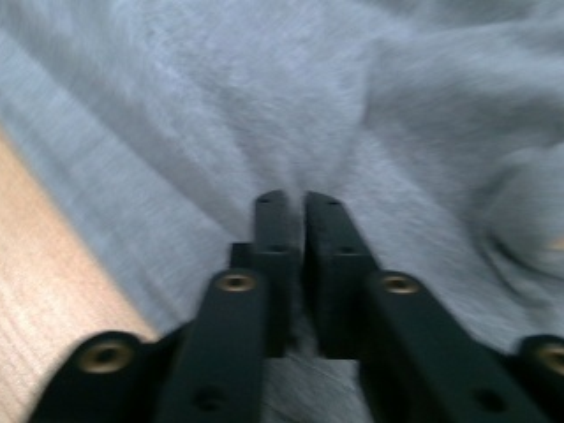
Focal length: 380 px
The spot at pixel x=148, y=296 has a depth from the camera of 9 centimetres.
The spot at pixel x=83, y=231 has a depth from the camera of 10 centimetres.
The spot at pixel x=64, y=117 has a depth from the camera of 12 centimetres.
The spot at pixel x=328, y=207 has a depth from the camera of 9 centimetres.
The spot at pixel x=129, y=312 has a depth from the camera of 9 centimetres.
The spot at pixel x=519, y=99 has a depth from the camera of 12 centimetres.
